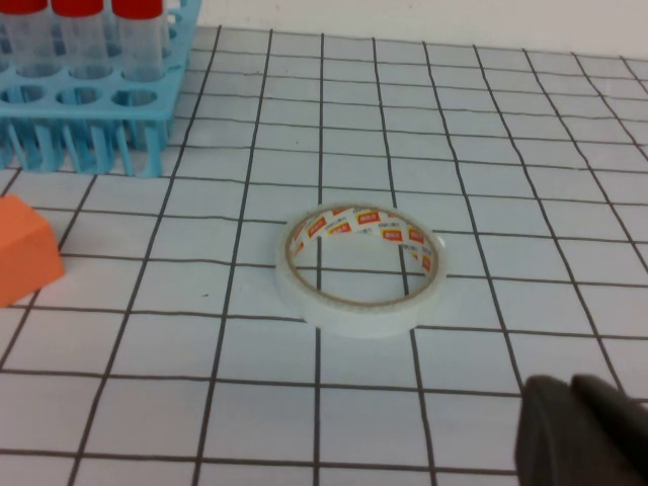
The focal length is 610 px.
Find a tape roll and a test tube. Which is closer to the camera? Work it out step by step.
Tape roll: pixel (336, 314), depth ≈ 30.9 cm
Test tube: pixel (82, 19), depth ≈ 37.5 cm
Depths: 30.9 < 37.5
Closer to the camera: tape roll
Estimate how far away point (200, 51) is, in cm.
54.9
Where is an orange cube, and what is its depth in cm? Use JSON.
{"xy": [30, 258], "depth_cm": 31.1}
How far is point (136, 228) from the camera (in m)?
0.368
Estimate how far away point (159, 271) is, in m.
0.341
